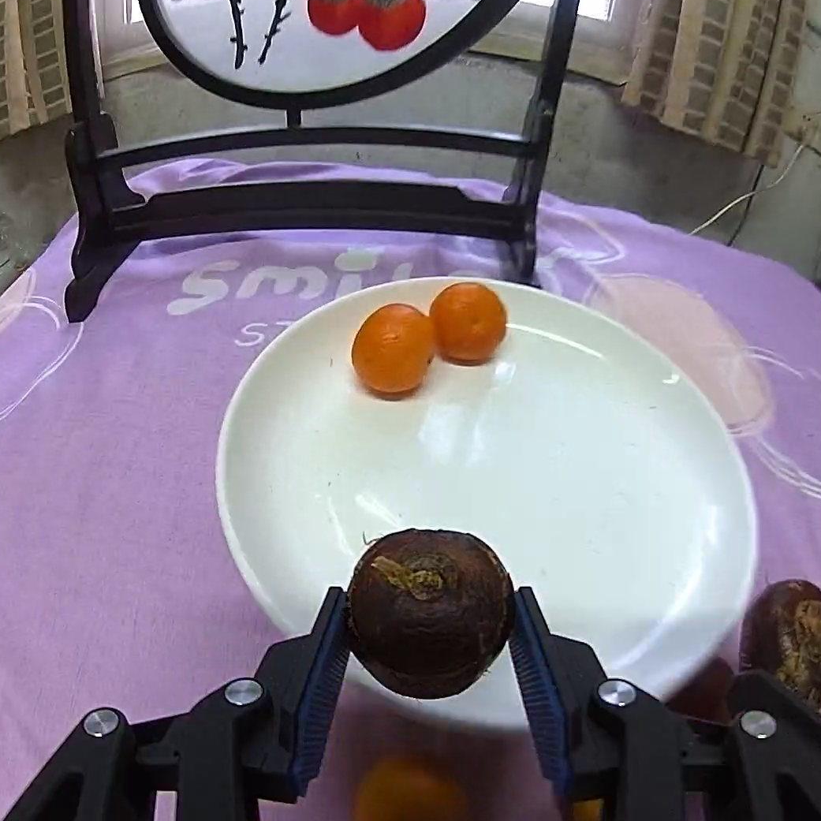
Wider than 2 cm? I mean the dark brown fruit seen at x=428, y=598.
yes

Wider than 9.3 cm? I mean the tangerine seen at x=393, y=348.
no

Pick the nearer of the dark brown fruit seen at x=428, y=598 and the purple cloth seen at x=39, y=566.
The dark brown fruit is closest.

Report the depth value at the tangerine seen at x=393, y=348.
Depth: 22.6 cm.

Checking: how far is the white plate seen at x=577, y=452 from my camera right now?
The white plate seen at x=577, y=452 sits about 24.7 cm away.

